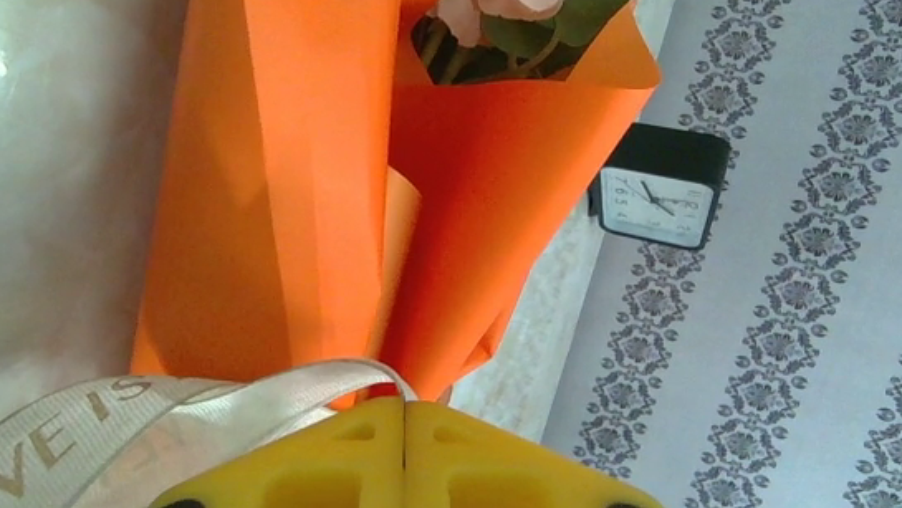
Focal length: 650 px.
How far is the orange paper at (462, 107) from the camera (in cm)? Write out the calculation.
Real size ≈ 8.4 cm
Edge pixels: (181, 63), (621, 133)
Size in pixels = √((621 − 181)² + (133 − 63)²) = 446 px
Distance from the camera = focal length × real size / size in pixels = 650 × 8.4 / 446 = 12.2 cm
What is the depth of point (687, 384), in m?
0.735
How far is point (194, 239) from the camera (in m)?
0.127
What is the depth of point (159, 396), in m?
0.109
